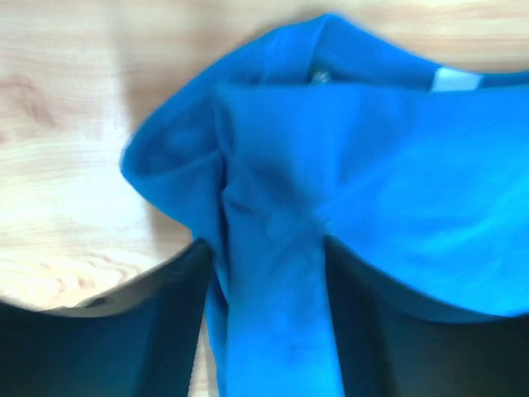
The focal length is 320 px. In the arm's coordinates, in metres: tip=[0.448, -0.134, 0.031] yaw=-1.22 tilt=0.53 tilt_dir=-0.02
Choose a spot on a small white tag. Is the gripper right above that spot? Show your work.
Small white tag: pixel (449, 78)
Where the gripper would land: (267, 245)
Offset right in the image ≈ 0.086 m
Offset up in the image ≈ 0.073 m
Image right, in the arm's axes = (cos(yaw), sin(yaw)) = (cos(-1.22), sin(-1.22)) = (0.344, -0.939)
Image up, in the arm's axes = (-sin(yaw), cos(yaw)) = (0.939, 0.344)
Move = offset right · image right + offset up · image up = 0.086 · (0.344, -0.939) + 0.073 · (0.939, 0.344) = (0.098, -0.056) m
Target = tip + move = (0.448, -0.134) + (0.098, -0.056) = (0.546, -0.190) m
Distance to move = √(0.098² + (-0.056)²) = 0.113 m
Lined up (within 0.02 m)? 0.113 ≥ 0.02, so no
